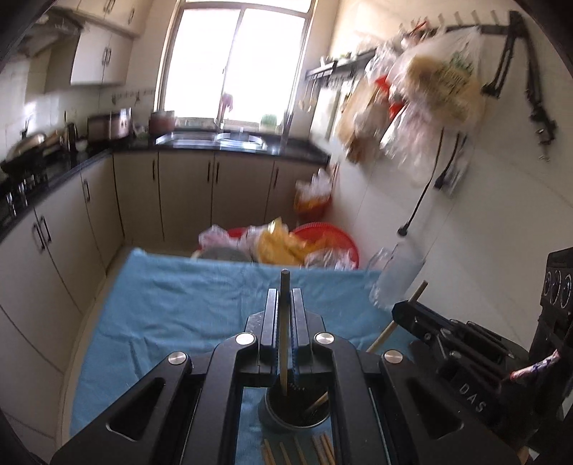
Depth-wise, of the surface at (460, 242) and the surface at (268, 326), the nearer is the surface at (268, 326).
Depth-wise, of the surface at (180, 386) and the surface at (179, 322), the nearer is the surface at (180, 386).
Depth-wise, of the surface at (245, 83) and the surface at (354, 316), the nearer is the surface at (354, 316).
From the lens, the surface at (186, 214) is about 1.395 metres away.
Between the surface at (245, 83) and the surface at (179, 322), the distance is 1.839 metres.
